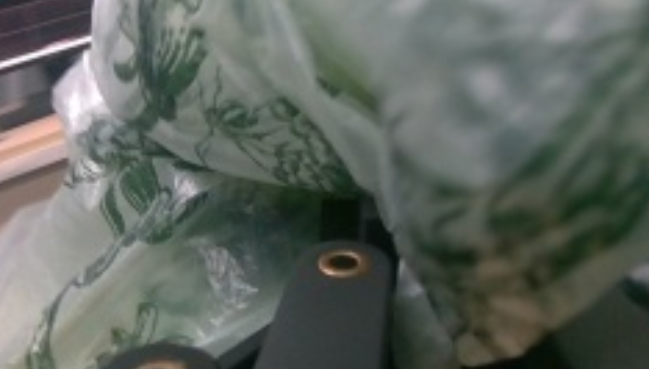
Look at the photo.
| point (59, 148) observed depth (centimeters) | 135.9 |
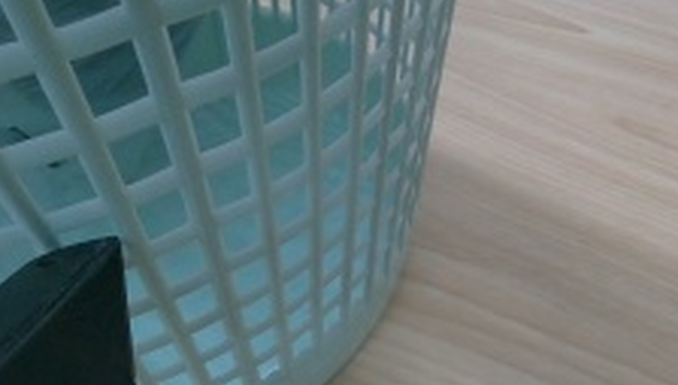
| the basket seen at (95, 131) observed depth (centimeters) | 8.2 |
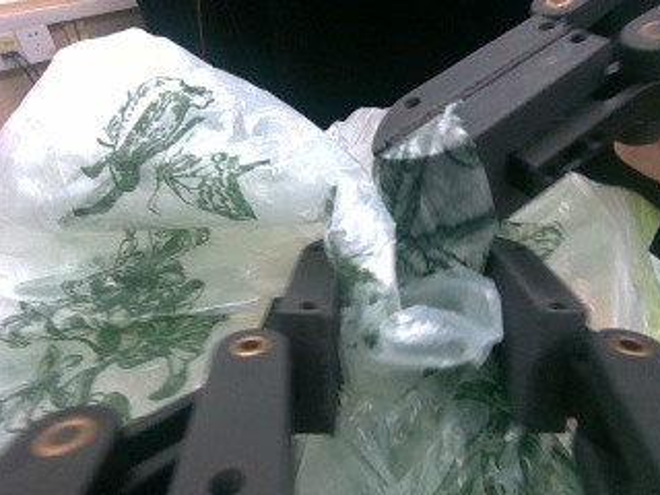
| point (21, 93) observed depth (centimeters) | 131.9 |
